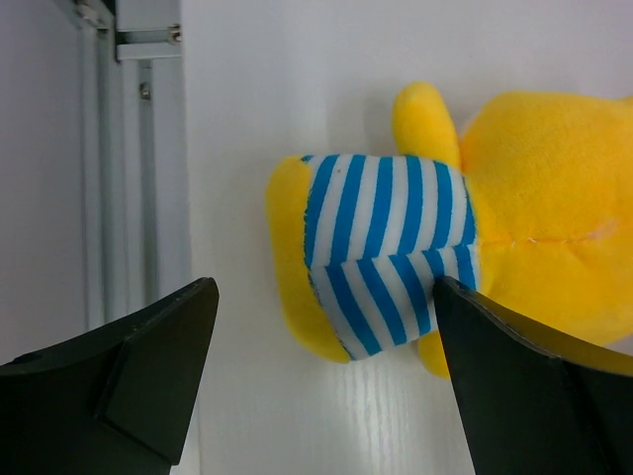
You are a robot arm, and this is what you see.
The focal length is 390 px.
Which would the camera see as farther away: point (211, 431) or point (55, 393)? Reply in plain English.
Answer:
Point (211, 431).
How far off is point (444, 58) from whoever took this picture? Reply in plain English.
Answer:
About 21.9 cm from the camera.
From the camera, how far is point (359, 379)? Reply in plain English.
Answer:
Close to 20.4 cm.
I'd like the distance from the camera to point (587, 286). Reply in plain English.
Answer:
14.0 cm.
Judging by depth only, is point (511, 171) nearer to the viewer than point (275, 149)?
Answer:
Yes.
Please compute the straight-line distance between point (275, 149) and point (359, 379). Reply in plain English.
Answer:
Around 13.1 cm, point to point.
